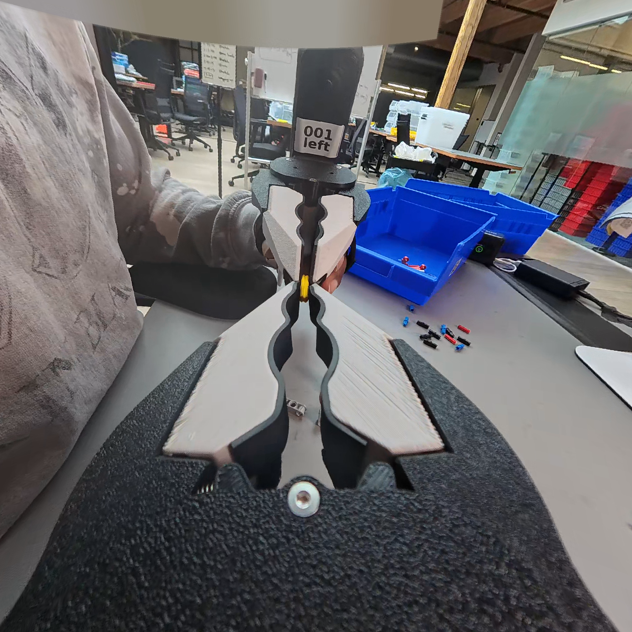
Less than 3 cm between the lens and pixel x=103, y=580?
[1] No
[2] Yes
1
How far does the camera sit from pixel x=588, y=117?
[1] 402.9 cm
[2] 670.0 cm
1
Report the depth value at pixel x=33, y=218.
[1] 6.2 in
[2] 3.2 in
1
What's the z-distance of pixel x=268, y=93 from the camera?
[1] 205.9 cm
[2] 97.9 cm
1
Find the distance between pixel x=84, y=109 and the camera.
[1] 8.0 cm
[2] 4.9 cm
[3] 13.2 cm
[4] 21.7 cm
4
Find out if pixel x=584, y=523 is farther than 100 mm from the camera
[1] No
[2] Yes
2
